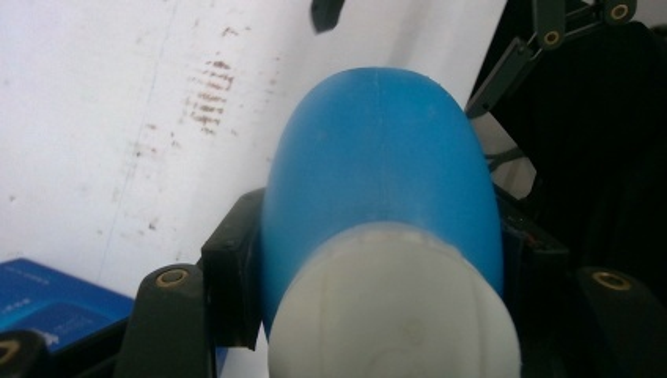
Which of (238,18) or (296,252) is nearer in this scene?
(296,252)

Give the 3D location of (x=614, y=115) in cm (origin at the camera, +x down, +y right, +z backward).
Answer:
(-8.1, 31.0, -37.4)

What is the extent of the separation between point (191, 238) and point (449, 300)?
348 mm

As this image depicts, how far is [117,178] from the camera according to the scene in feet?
1.156

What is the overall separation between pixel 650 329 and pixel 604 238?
0.373 m

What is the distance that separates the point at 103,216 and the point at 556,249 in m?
0.408

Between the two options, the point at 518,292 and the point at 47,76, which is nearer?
the point at 518,292

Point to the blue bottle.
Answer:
[378,172]

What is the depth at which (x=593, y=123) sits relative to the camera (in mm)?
389

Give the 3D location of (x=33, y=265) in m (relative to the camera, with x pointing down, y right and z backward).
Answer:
(0.080, -0.319, -0.360)

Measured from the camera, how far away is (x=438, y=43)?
324 mm

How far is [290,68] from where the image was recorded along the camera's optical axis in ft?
1.093

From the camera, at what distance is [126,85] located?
0.344 metres

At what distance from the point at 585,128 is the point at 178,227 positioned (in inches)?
18.50

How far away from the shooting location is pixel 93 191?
355mm

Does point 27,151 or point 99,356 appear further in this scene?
point 27,151

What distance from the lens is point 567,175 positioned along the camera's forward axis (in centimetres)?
41.9

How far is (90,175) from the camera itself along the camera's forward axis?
1.161 feet
